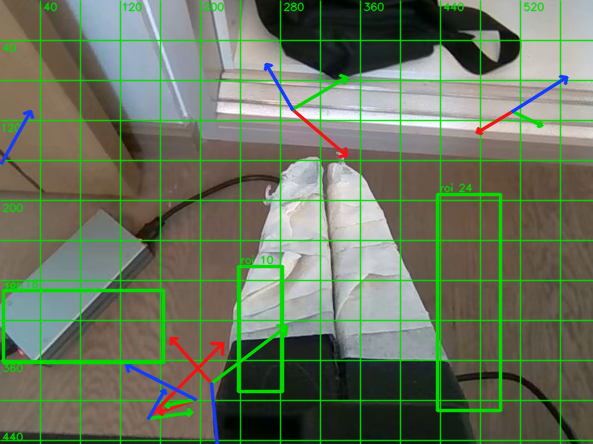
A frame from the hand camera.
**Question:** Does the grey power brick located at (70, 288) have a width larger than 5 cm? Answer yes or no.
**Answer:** yes

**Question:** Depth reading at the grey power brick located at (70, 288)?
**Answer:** ~68.4 cm

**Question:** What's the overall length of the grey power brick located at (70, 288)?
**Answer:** ~21.7 cm

